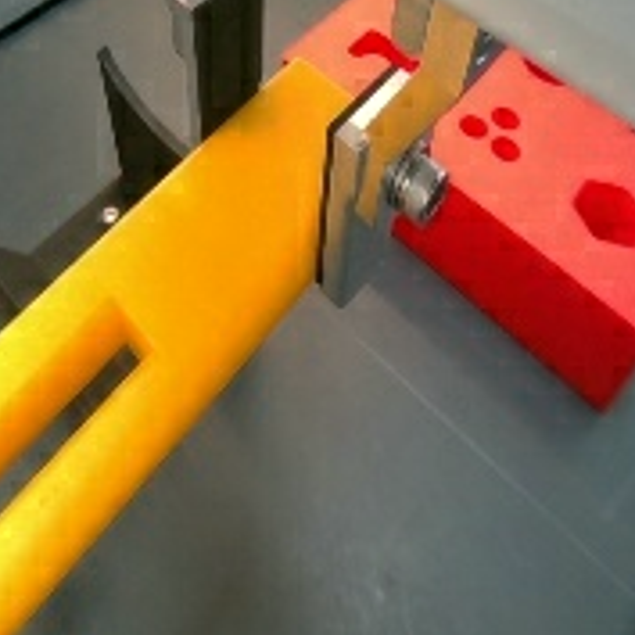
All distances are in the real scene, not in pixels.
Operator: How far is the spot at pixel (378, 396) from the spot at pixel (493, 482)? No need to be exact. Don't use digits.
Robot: Six centimetres.
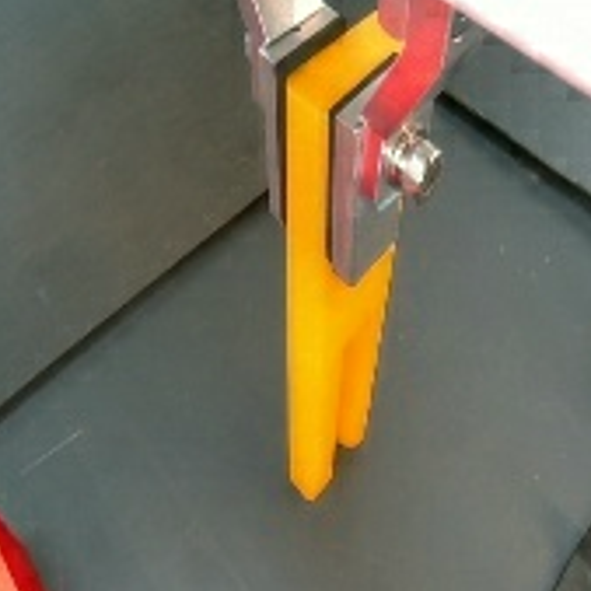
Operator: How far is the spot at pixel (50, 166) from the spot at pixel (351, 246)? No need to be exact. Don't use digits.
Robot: Eighteen centimetres.
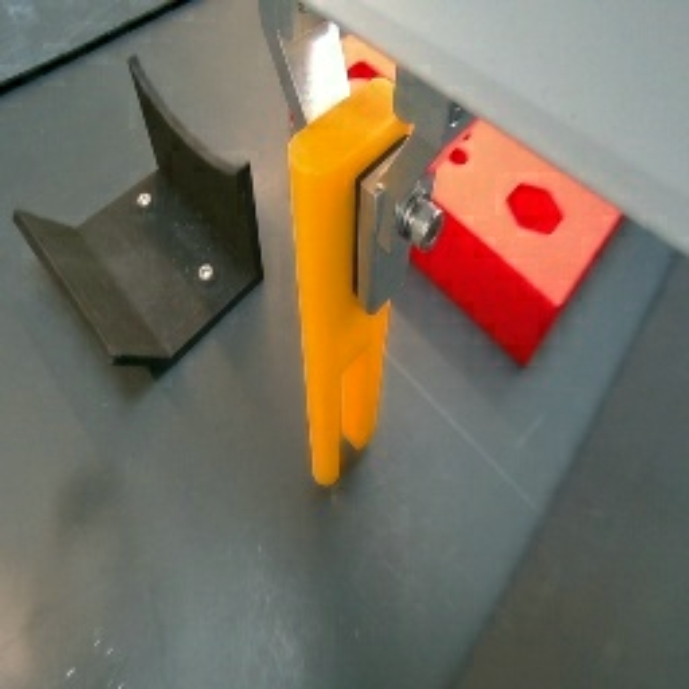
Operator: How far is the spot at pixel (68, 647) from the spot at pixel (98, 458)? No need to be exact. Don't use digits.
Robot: Seven centimetres.
